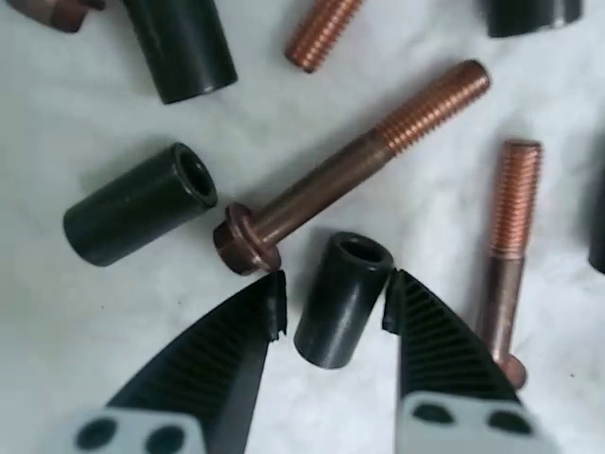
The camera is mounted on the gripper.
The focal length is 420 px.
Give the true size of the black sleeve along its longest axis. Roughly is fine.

Estimated 4 centimeters.

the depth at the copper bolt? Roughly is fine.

Around 10 centimeters.

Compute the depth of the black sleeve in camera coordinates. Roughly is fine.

Somewhere near 11 centimeters.

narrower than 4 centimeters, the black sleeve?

yes

